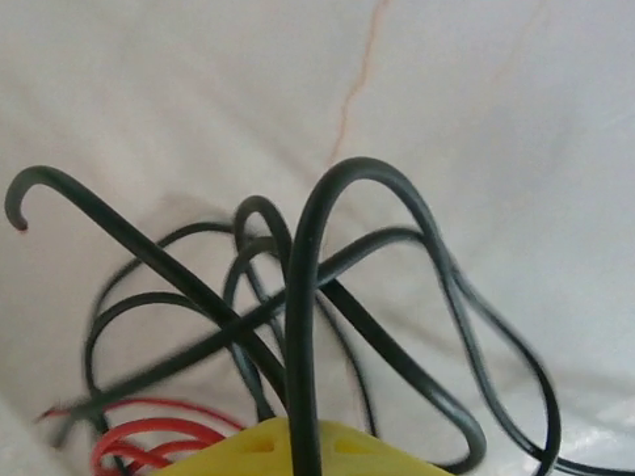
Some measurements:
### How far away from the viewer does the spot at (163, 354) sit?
~7.5 inches.

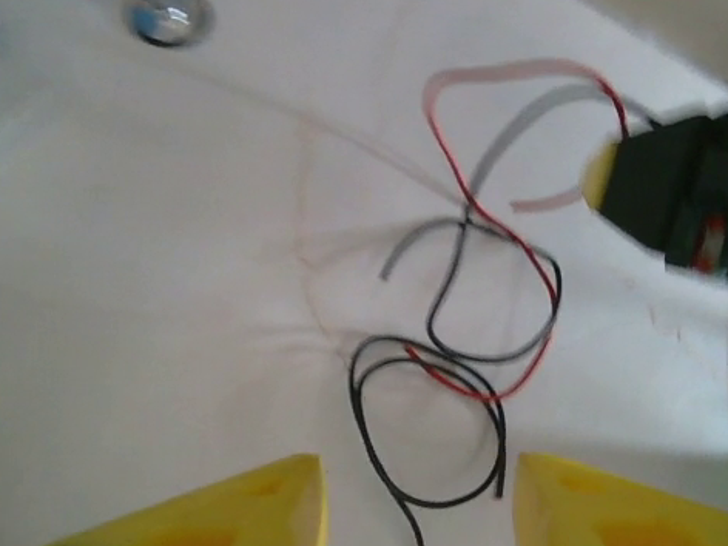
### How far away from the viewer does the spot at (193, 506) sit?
~3.0 inches.

